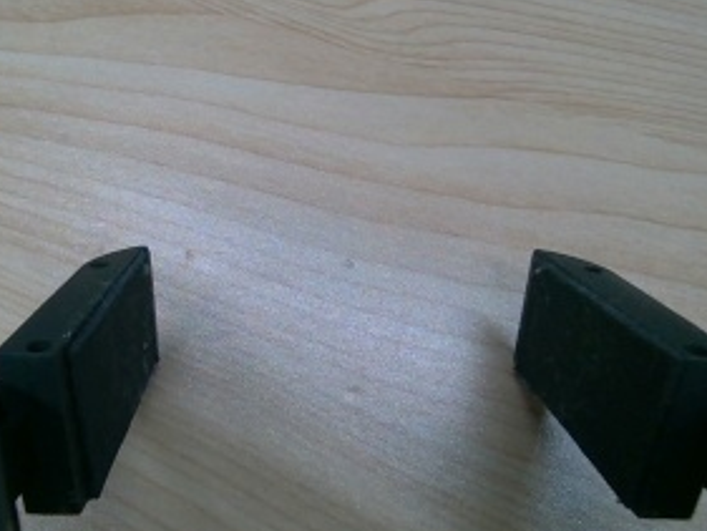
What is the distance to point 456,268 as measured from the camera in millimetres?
117

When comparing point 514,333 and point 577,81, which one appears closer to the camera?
point 514,333

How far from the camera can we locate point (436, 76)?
14.3cm

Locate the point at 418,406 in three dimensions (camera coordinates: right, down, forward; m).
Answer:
(0.012, 0.026, 0.102)

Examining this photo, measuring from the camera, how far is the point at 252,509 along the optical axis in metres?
0.09

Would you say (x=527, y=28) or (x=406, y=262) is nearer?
(x=406, y=262)

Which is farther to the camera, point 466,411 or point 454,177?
point 454,177

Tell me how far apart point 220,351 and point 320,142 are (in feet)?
0.18

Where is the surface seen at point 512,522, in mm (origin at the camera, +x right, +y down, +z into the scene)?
(26, 43, 95)

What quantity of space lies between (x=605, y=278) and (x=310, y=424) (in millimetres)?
54

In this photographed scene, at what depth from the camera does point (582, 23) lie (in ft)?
0.52

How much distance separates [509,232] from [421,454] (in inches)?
2.03

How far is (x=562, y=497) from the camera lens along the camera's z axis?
98 millimetres

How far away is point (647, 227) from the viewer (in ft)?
0.41

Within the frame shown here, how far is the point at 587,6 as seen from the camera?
0.16m

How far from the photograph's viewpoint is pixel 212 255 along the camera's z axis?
11.2cm

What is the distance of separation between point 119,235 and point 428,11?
104mm

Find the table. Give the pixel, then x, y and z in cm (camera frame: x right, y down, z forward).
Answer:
(328,117), at (-0.6, -3.6, 13.3)
